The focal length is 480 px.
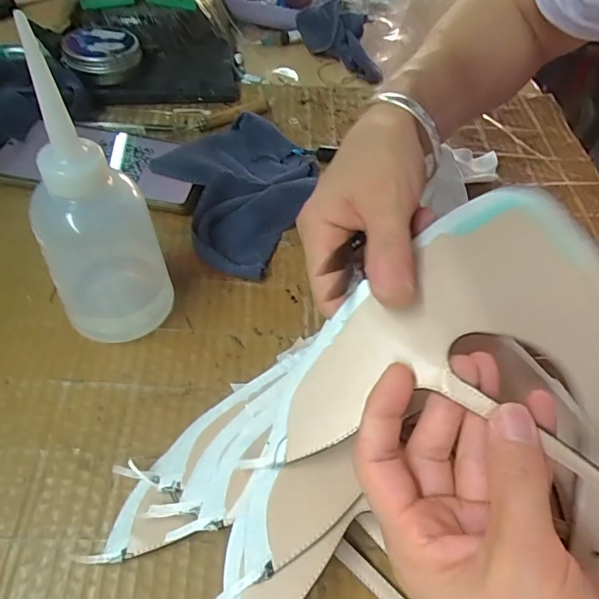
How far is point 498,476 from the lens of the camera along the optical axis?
175 mm

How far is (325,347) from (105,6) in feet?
1.429

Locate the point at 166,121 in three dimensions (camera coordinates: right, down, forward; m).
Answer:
(-0.121, -0.161, 0.435)

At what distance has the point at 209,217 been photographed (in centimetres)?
34.7

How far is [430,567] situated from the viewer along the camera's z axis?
0.555 ft

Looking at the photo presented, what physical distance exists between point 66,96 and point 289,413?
353mm

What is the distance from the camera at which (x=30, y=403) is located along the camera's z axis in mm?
273

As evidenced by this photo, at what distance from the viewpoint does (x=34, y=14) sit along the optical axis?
58.6 centimetres

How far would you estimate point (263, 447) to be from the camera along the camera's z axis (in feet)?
0.791

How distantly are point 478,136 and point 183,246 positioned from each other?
296mm

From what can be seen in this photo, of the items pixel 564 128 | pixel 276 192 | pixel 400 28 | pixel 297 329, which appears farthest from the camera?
pixel 400 28

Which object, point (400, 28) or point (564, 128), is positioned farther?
point (400, 28)

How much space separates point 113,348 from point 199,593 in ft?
0.475

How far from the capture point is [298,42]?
557mm

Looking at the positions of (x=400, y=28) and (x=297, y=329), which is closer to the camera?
(x=297, y=329)

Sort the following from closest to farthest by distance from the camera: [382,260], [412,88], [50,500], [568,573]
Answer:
[568,573] < [382,260] < [50,500] < [412,88]

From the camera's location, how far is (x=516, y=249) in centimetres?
24.9

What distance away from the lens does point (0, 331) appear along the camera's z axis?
296mm

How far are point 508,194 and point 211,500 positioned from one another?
0.749ft

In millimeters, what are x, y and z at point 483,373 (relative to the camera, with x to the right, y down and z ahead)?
(81, 33, 212)

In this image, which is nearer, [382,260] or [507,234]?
[382,260]

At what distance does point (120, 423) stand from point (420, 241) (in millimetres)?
192

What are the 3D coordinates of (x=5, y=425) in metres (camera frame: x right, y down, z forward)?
(-0.161, 0.069, 0.263)
